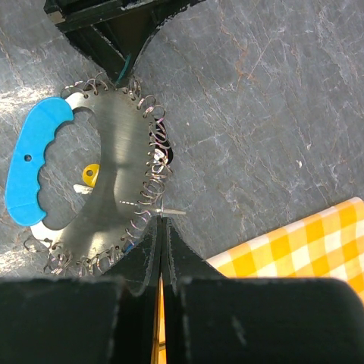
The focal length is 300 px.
What's the depth to the cyan grip at column 38, row 160?
(a) 0.138 m
(b) 0.468 m
(c) 0.254 m
Answer: c
I need the depth offset of the spot at pixel column 304, row 114 relative to the yellow tag at column 89, row 174, please.
(a) 0.095 m
(b) 0.157 m
(c) 0.058 m
Answer: a
how far away is the spot at pixel column 143, row 141 from the camera in this shot
(a) 0.447 m
(b) 0.125 m
(c) 0.292 m
(d) 0.191 m
Answer: c
How far off is the spot at pixel column 32, row 47 from whoever took this picture?
(a) 0.143 m
(b) 0.253 m
(c) 0.447 m
Answer: b
How far from the camera would you say the spot at pixel column 348, row 271 is?
(a) 0.398 m
(b) 0.276 m
(c) 0.574 m
Answer: a
State how much farther from the camera the spot at pixel column 359, row 164 is than the spot at pixel column 62, row 240.
(a) 0.101 m
(b) 0.143 m
Answer: b
